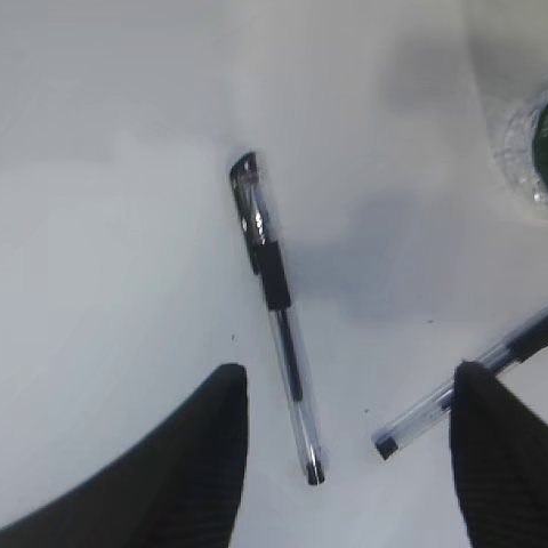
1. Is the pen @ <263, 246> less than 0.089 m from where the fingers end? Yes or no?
no
